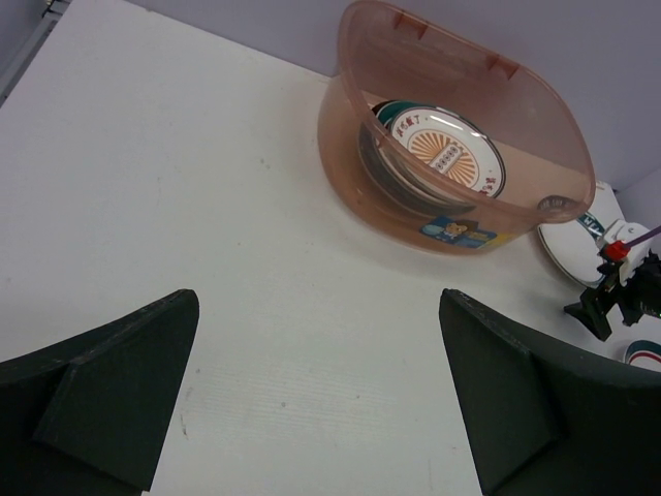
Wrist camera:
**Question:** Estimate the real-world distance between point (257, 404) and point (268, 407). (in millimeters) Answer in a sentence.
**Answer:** The distance separating point (257, 404) and point (268, 407) is roughly 11 millimeters.

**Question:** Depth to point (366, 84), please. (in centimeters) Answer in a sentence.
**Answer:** The z-distance from the camera to point (366, 84) is 69.0 centimeters.

